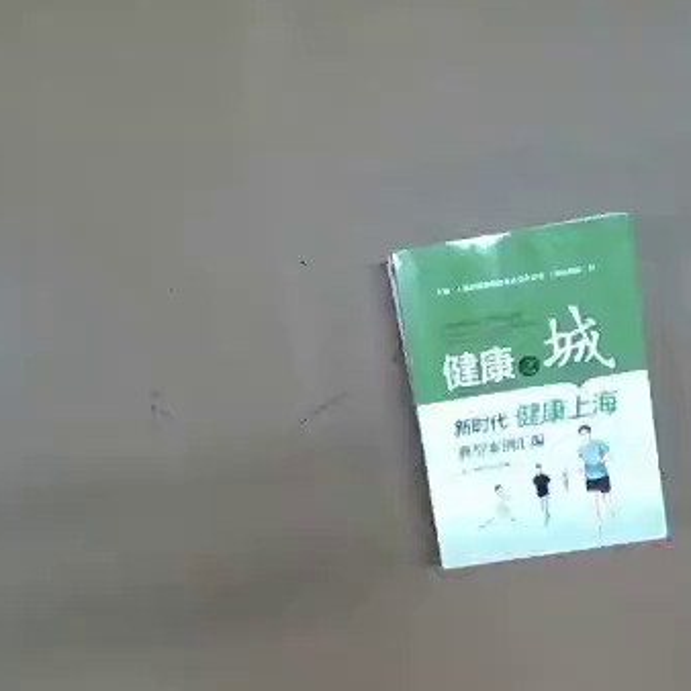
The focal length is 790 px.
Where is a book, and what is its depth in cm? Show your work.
Position in the image: (520, 324)
Edge pixels: (508, 234), (551, 552)
Span in pixels = sqrt((551 - 508)**2 + (552 - 234)**2) = 321 px
Real span ~ 23.8 cm
Distance from the camera = focal length * real span / span in pixels = 790 * 23.8 / 321 = 58.6 cm
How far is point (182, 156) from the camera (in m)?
0.595
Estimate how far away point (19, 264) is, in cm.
60.5
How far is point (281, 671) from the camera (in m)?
0.656
